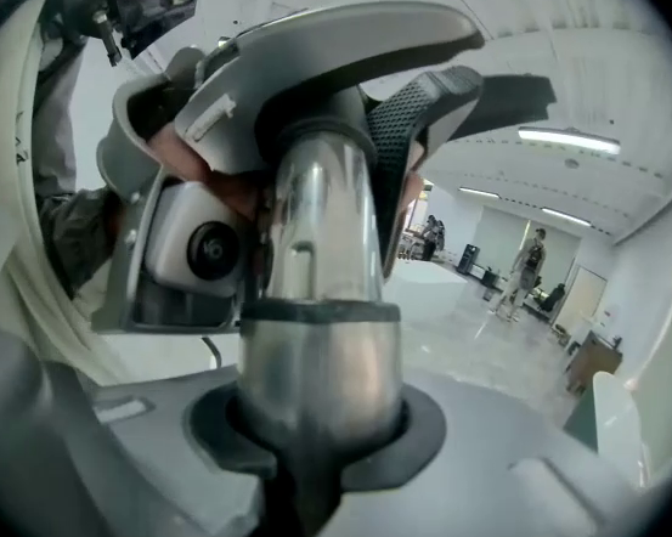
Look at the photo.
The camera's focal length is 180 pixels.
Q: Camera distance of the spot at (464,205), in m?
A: 5.967 m.
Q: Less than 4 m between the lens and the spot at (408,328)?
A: Yes
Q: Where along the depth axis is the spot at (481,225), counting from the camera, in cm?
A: Close to 553.7 cm.
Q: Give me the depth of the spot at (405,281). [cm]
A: 176.6 cm from the camera.
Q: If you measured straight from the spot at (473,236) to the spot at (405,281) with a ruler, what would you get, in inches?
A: About 237.0 in, straight-line.
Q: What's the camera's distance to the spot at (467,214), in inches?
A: Looks like 232.9 in.
